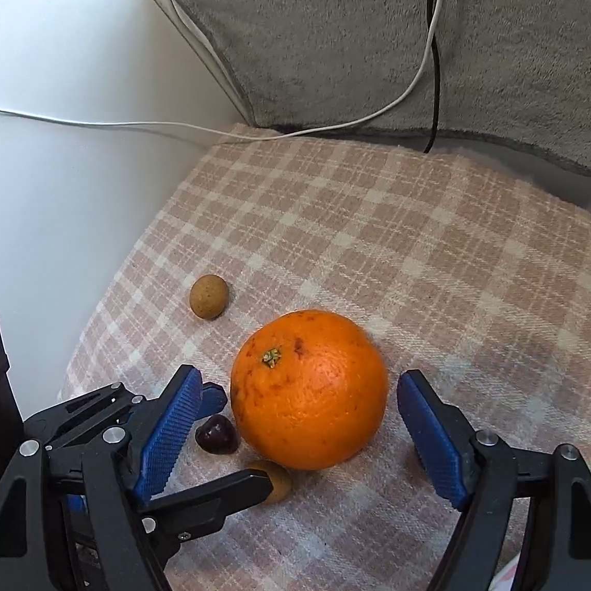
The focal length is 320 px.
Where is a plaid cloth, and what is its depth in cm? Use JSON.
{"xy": [558, 329], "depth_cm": 11.9}
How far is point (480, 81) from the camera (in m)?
0.135
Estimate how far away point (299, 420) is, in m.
0.112
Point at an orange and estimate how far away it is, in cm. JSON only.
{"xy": [309, 378], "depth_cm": 11.6}
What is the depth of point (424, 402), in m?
0.089
